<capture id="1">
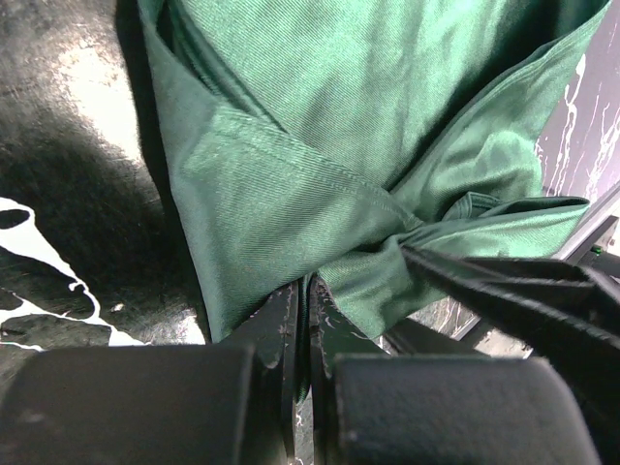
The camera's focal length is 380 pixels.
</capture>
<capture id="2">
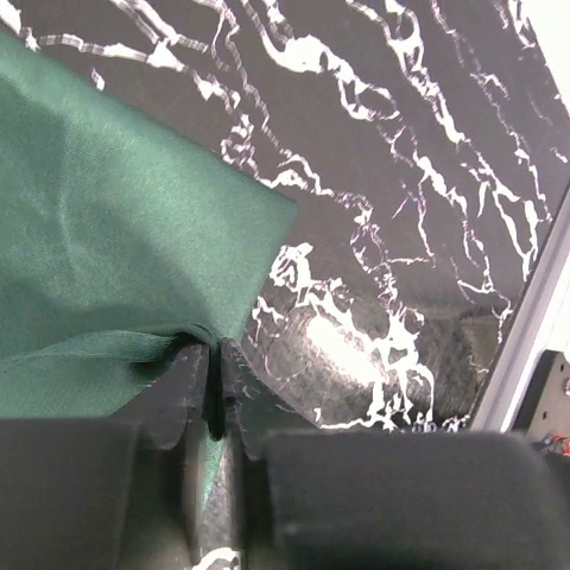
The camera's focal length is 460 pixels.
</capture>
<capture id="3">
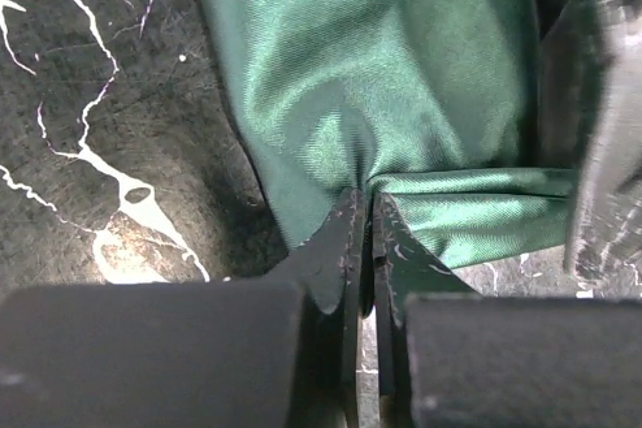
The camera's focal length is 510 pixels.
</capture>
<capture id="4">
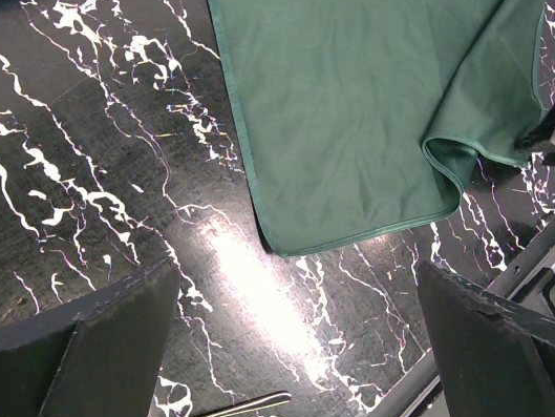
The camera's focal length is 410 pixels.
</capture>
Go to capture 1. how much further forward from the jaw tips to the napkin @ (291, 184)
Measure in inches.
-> 0.6 in.
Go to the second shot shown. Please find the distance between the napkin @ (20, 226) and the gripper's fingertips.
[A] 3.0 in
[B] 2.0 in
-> [A] 3.0 in
